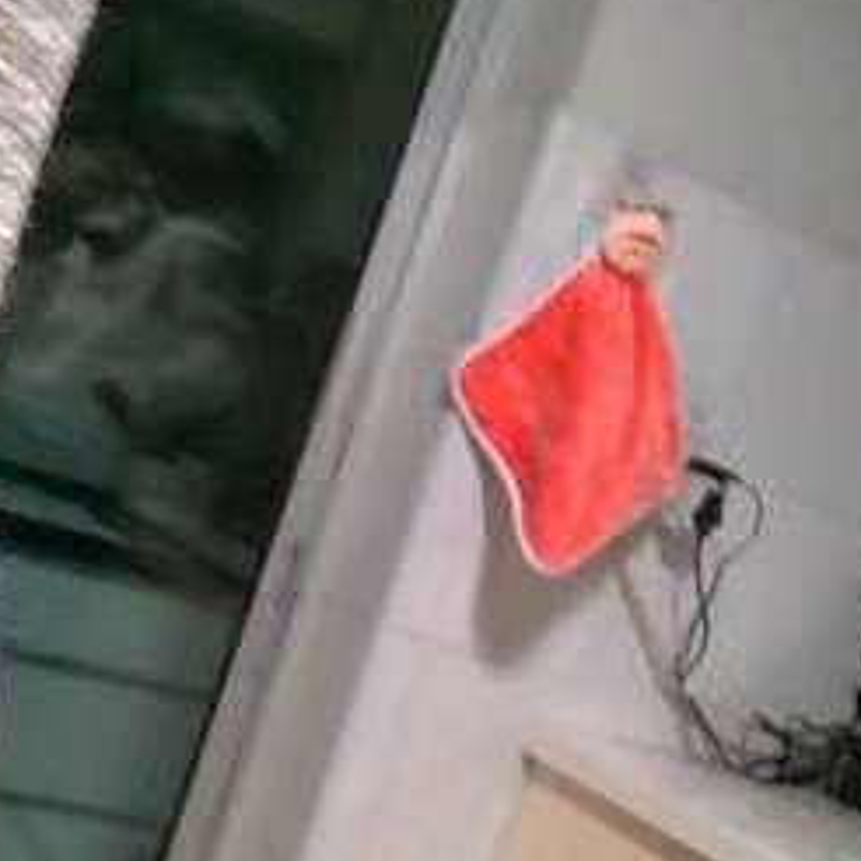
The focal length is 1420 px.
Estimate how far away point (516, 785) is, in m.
1.307
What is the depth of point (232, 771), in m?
1.248
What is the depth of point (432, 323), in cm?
121.7
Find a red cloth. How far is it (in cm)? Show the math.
Location: (565, 393)
Edge pixels: (536, 307), (631, 522)
Apparent size = √((631 - 536)² + (522 - 307)²) = 235 px
Real size ≈ 19.7 cm
Depth = focal length × real size / apparent size = 1420 × 19.7 / 235 = 119.0 cm
